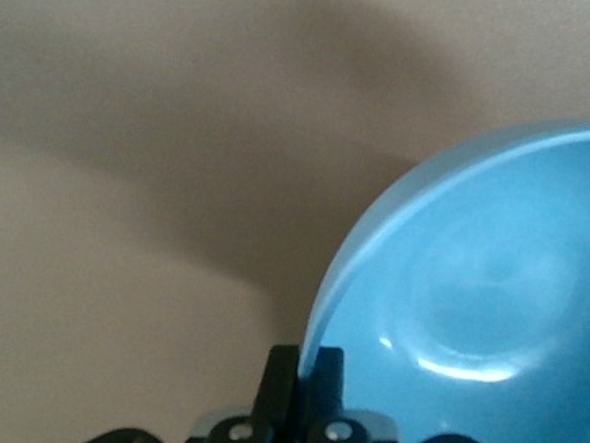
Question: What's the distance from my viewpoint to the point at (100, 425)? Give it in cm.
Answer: approximately 34cm

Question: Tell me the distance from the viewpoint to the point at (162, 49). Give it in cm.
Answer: approximately 25cm

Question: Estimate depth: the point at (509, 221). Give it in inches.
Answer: approximately 7in

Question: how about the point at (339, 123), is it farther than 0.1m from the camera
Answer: yes

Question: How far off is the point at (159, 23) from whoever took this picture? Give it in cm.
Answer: approximately 25cm

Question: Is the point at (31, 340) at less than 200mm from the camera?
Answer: no

